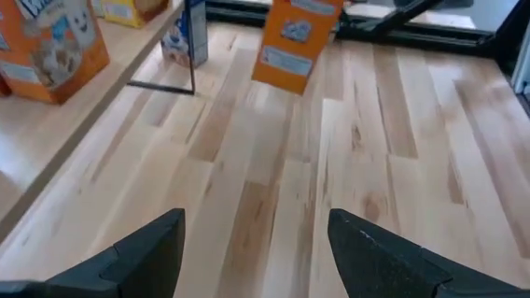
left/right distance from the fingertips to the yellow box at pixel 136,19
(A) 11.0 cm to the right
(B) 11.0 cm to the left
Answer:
(B)
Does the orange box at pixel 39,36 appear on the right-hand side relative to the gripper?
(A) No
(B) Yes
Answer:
(A)
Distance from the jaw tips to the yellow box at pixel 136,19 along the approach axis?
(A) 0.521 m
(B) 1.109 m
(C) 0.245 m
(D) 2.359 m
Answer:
(C)
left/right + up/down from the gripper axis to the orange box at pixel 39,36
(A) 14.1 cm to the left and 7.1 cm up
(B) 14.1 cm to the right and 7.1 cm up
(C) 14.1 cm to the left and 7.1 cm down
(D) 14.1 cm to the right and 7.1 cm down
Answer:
(A)
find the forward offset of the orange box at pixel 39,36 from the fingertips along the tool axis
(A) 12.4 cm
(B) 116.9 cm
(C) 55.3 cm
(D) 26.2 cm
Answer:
(A)
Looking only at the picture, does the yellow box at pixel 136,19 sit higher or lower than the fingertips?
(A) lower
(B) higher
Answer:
(B)
